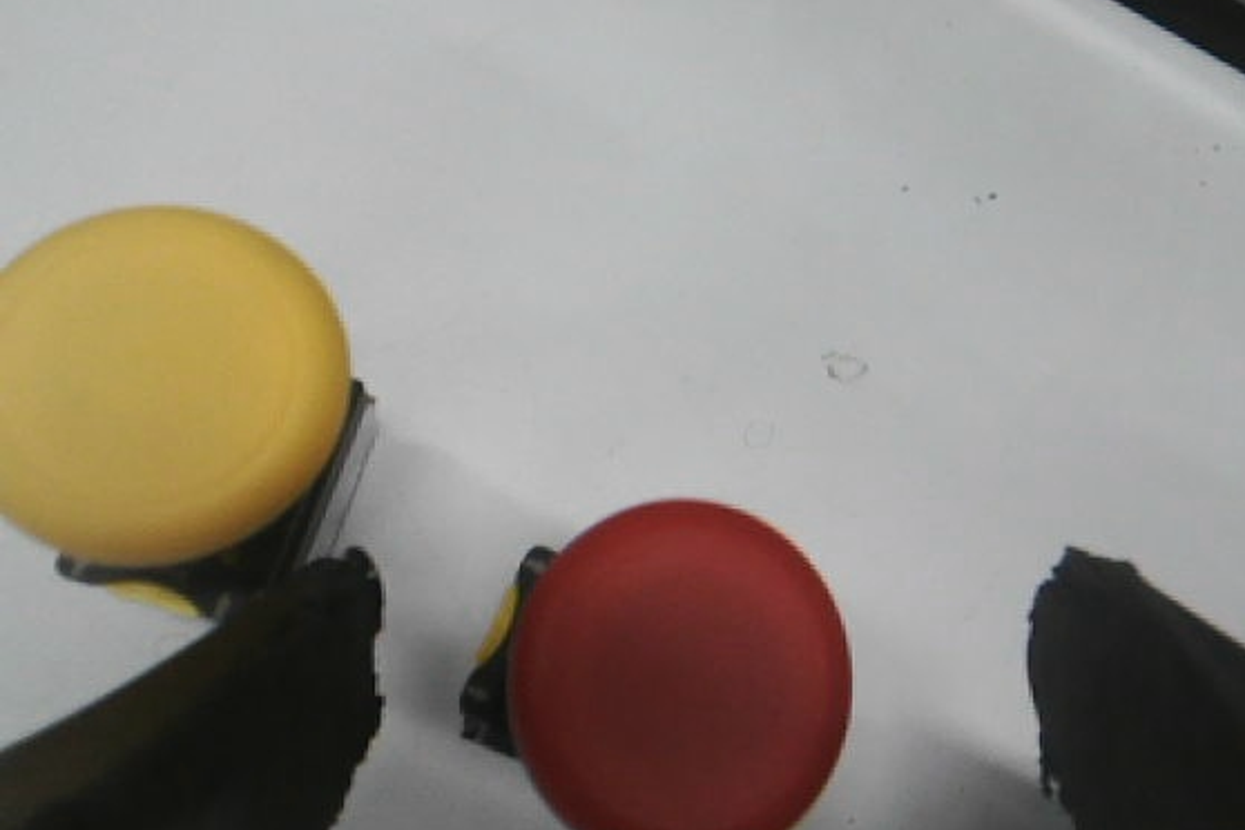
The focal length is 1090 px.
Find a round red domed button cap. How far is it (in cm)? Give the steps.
Pixel: (681, 672)
Opposite edges: (512, 683), (851, 683)
Apparent span = 851 − 512 = 339 px
Actual span ≈ 3.8 cm
Depth = focal length × actual span ÷ apparent span = 1090 × 3.8 ÷ 339 = 12.2 cm
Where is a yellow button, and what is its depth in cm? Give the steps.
Pixel: (175, 371)
Opposite edges: (175, 208), (175, 561)
Apparent span = 561 − 208 = 353 px
Actual span ≈ 3.9 cm
Depth = focal length × actual span ÷ apparent span = 1090 × 3.9 ÷ 353 = 12.0 cm
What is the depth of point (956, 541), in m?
0.213
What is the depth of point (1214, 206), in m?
0.252
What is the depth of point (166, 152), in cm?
19.8
